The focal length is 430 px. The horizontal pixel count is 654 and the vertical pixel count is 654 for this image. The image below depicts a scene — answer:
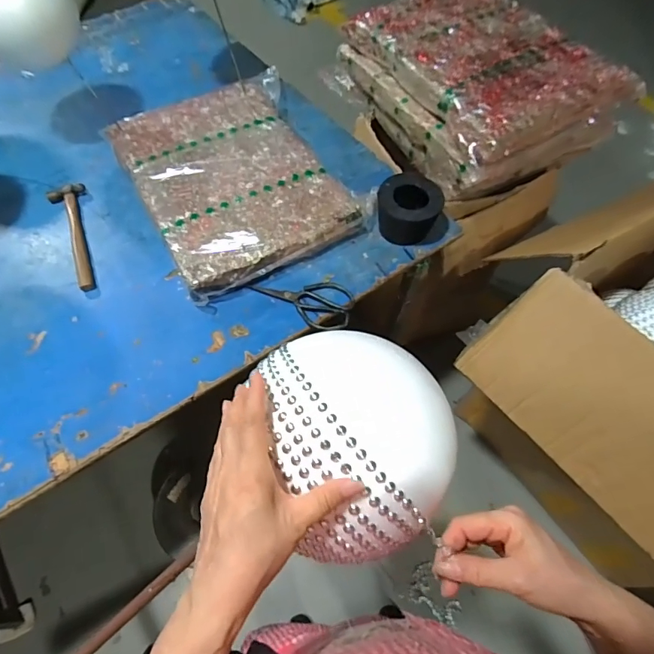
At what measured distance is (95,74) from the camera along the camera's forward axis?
116.1cm

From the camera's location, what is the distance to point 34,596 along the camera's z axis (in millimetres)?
1100

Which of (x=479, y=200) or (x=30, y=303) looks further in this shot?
(x=479, y=200)

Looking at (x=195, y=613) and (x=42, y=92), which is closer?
(x=195, y=613)

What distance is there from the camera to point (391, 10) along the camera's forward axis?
1103 millimetres

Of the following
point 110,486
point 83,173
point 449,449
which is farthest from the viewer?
point 110,486

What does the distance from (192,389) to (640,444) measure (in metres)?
0.781

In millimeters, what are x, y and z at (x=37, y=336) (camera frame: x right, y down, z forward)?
(-516, 18, 735)

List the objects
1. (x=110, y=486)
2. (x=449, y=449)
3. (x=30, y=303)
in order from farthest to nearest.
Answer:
(x=110, y=486) > (x=30, y=303) > (x=449, y=449)

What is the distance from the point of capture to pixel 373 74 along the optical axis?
1080mm

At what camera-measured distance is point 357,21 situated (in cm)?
108.2

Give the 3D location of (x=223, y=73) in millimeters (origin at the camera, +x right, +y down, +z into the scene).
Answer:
(-294, -694, 1231)

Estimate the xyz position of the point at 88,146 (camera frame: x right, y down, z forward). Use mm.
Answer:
(-568, -422, 1015)

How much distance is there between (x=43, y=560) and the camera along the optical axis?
1.114 metres

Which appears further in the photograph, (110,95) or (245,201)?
(110,95)

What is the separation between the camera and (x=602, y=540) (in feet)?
3.792

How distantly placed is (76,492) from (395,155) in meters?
1.264

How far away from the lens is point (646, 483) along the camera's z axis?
30.69 inches

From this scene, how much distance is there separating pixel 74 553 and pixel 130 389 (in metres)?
0.802

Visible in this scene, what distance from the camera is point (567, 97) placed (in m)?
0.910

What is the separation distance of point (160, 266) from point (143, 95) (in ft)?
1.962

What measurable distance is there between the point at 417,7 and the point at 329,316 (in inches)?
33.26

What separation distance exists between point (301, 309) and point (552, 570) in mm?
548
